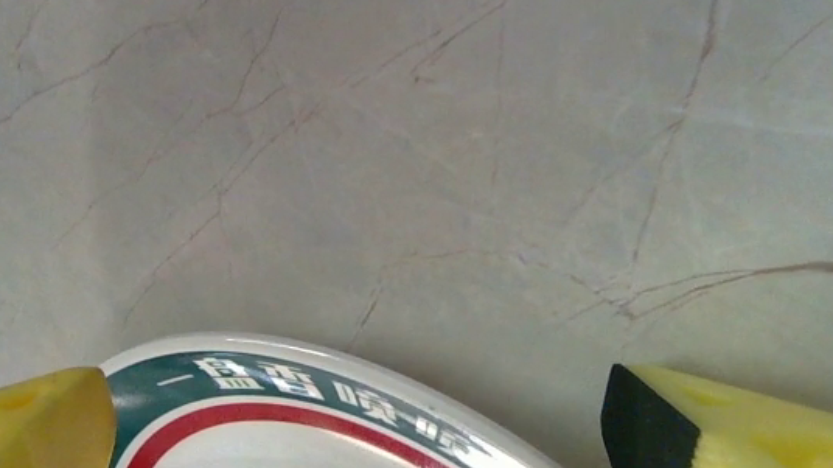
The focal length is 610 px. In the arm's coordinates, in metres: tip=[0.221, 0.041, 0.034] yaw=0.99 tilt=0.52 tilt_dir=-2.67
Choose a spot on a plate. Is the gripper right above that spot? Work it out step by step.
Plate: at (254, 437)
Where the gripper would land: (416, 329)
Error right in the picture ≈ -0.033 m
Error up in the picture ≈ -0.028 m
Picture right, in the arm's axes = (cos(yaw), sin(yaw)) = (cos(0.99), sin(0.99)) = (0.549, 0.836)
Picture up, in the arm's axes = (-sin(yaw), cos(yaw)) = (-0.836, 0.549)
Move = error right × picture right + error up × picture up = -0.033 × (0.549, 0.836) + (-0.028) × (-0.836, 0.549) = (0.005, -0.043) m
Target = tip + move = (0.221, 0.041) + (0.005, -0.043) = (0.226, -0.002) m
Length of the move = √(0.005² + (-0.043)²) = 0.043 m
Lined up (within 0.02 m)? 0.043 ≥ 0.02, so no
